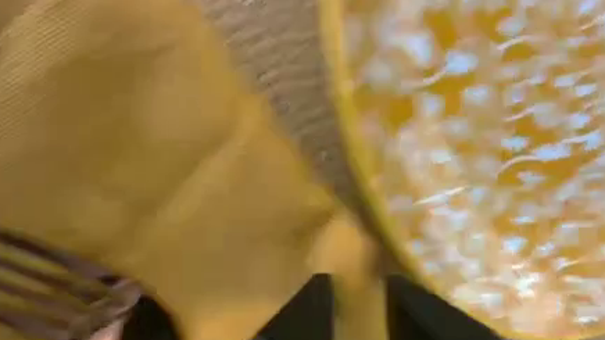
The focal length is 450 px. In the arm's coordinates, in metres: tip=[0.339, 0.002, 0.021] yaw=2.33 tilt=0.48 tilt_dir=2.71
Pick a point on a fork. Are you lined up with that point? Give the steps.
Fork: at (22, 279)
Spot straight below the gripper: (314, 268)
Offset right in the image ≈ -0.074 m
Offset up in the image ≈ 0.004 m
Image right, in the arm's axes = (cos(yaw), sin(yaw)) = (cos(2.33), sin(2.33)) = (-0.688, 0.725)
Image up, in the arm's axes = (-sin(yaw), cos(yaw)) = (-0.725, -0.688)
Move = offset right × image right + offset up × image up = -0.074 × (-0.688, 0.725) + 0.004 × (-0.725, -0.688) = (0.048, -0.056) m
Target = tip + move = (0.339, 0.002) + (0.048, -0.056) = (0.387, -0.054) m
Length of the move = √(0.048² + (-0.056)²) = 0.074 m
Lined up (within 0.02 m)? 0.074 ≥ 0.02, so no
